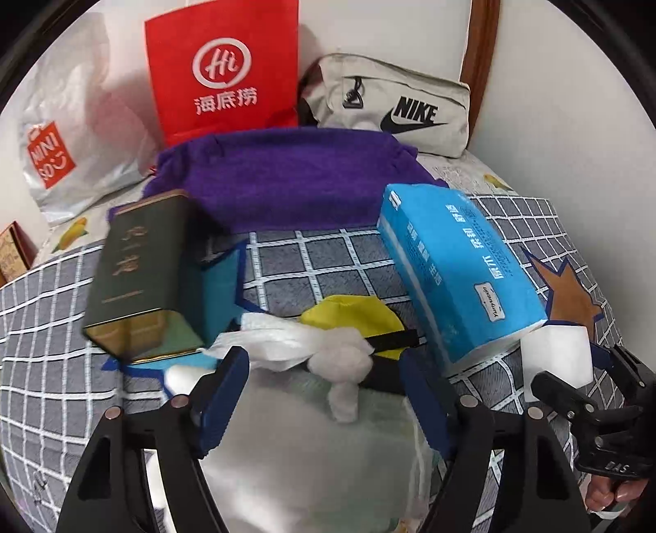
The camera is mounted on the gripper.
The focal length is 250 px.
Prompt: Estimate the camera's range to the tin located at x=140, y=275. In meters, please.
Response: 0.122 m

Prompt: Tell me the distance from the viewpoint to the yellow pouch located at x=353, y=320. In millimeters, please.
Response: 155 mm

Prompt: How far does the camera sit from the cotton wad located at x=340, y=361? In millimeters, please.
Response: 113 mm

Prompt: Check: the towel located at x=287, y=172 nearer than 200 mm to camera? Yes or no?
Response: No

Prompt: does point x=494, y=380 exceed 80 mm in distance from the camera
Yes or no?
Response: Yes

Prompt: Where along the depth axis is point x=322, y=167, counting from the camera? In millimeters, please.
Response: 312 mm

